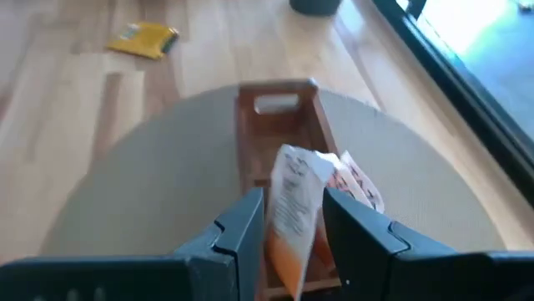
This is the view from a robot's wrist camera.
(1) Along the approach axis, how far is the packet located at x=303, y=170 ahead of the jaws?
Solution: 0.049 meters
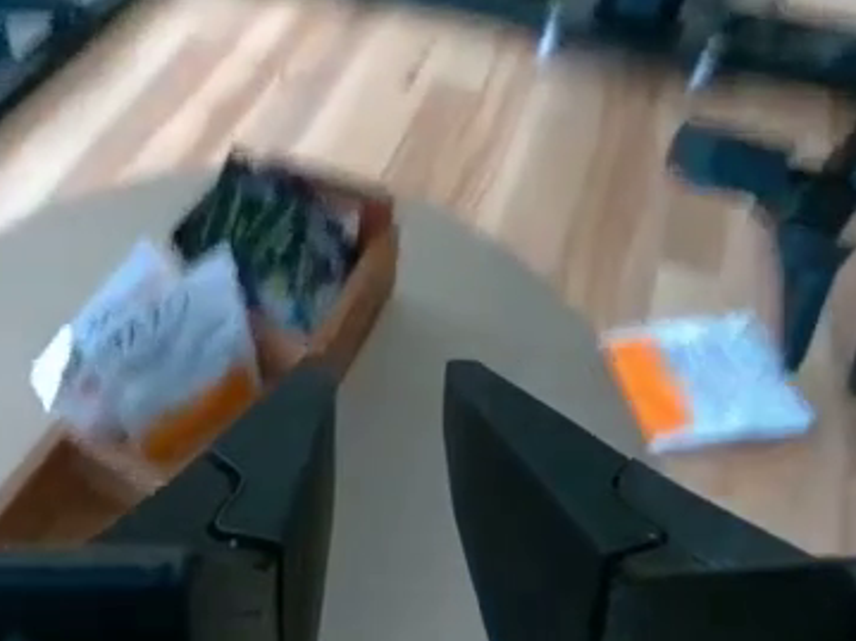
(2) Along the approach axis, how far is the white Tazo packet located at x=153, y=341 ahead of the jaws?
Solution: 0.167 meters
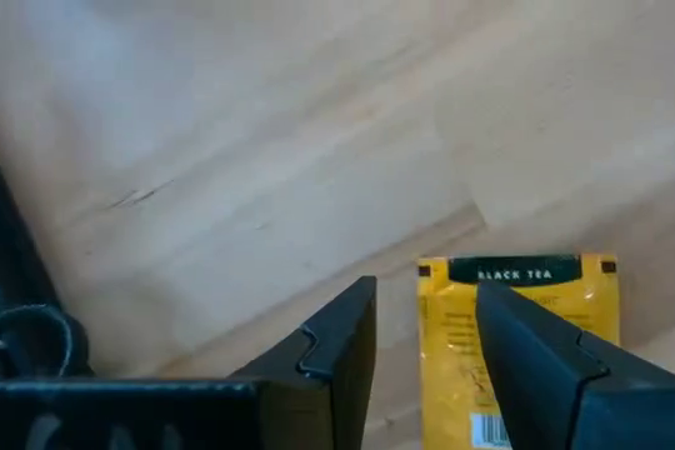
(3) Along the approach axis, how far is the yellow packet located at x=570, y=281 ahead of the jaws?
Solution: 0.019 meters
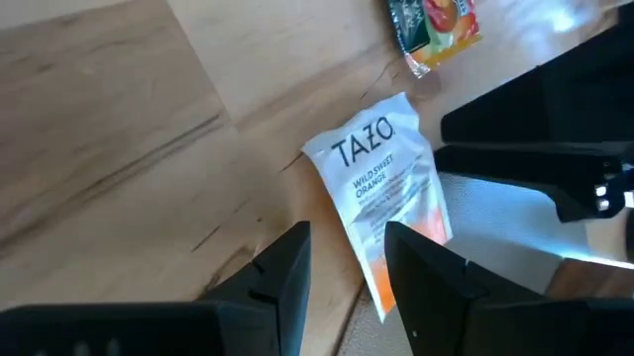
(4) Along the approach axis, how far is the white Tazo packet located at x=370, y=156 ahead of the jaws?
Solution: 0.029 meters
